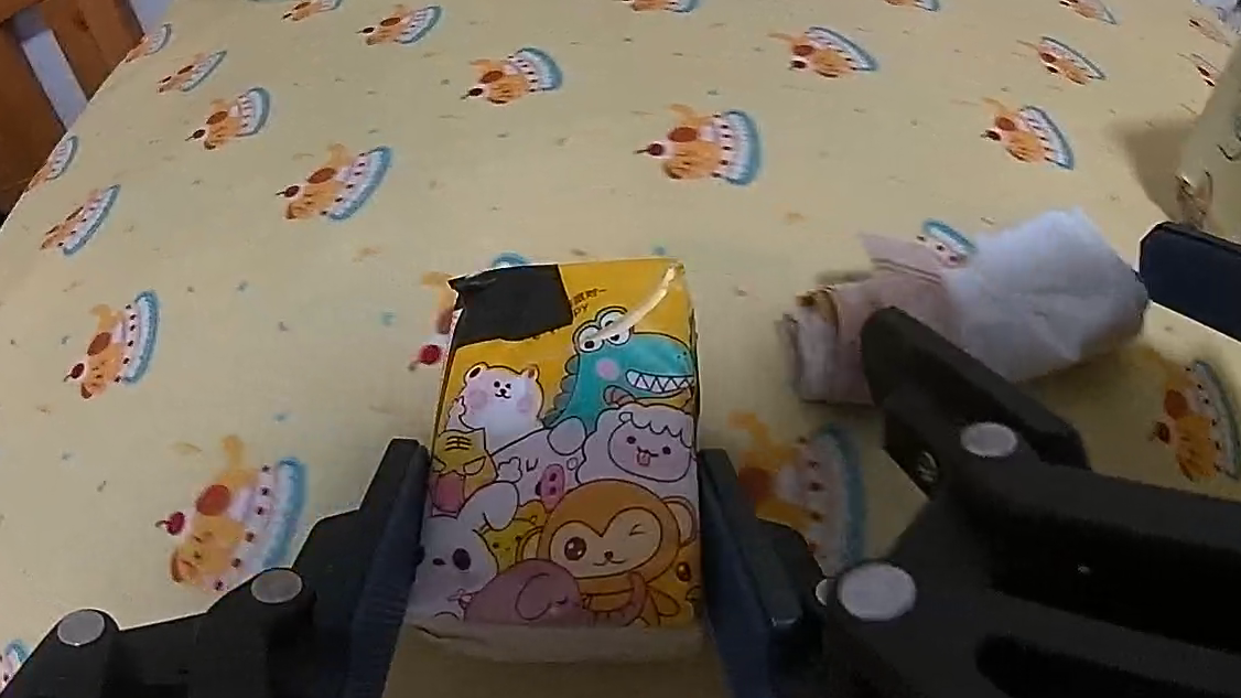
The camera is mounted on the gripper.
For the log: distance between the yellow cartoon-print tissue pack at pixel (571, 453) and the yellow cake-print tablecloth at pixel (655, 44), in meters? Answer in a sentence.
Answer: The yellow cake-print tablecloth at pixel (655, 44) lies at a distance from the yellow cartoon-print tissue pack at pixel (571, 453) of about 0.188 m.
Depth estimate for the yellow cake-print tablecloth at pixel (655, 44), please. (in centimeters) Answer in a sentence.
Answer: The camera sees the yellow cake-print tablecloth at pixel (655, 44) at a depth of 24.9 cm.
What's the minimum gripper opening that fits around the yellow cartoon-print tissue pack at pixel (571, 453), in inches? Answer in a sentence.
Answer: The true width of the yellow cartoon-print tissue pack at pixel (571, 453) is 1.8 in.
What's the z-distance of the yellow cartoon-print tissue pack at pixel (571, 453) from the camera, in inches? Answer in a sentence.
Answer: From where the picture was taken, the yellow cartoon-print tissue pack at pixel (571, 453) is about 4.3 in away.
